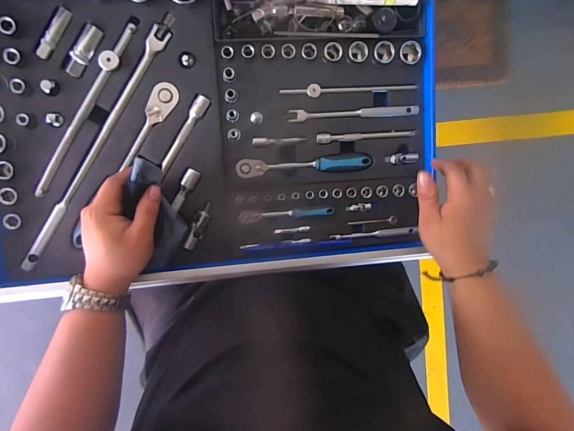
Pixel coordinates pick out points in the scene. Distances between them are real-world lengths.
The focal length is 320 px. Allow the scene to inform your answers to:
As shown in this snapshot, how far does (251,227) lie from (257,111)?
159 millimetres

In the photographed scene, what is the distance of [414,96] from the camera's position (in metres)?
0.453

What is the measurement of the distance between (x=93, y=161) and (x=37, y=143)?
0.065 m

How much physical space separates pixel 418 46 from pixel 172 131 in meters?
0.350

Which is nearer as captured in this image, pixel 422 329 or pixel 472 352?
pixel 472 352

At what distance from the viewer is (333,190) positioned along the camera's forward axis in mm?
442

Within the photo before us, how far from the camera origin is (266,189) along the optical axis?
1.431 feet

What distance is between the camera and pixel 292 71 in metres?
0.423

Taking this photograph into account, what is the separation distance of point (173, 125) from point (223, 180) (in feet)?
0.316

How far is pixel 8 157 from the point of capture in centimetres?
39.1

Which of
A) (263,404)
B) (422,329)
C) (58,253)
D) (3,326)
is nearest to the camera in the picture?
(263,404)

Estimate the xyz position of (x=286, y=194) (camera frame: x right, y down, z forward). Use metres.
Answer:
(-0.001, -0.029, 0.436)

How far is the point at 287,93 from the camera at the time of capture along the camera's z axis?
430 mm

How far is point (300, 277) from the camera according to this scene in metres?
0.447

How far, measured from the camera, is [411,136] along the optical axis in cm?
46.0

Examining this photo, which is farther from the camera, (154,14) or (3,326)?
(3,326)

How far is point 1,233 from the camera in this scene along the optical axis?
0.401 meters

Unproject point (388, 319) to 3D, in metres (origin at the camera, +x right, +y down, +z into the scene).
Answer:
(0.152, 0.155, 0.477)

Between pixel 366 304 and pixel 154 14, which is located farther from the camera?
pixel 366 304

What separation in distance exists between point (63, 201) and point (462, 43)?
143.1 centimetres

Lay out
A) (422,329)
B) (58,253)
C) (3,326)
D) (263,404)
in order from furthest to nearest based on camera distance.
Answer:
1. (3,326)
2. (422,329)
3. (58,253)
4. (263,404)

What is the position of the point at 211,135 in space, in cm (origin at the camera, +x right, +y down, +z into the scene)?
(-10.1, -10.6, 42.2)

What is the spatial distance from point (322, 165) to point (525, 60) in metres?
2.396
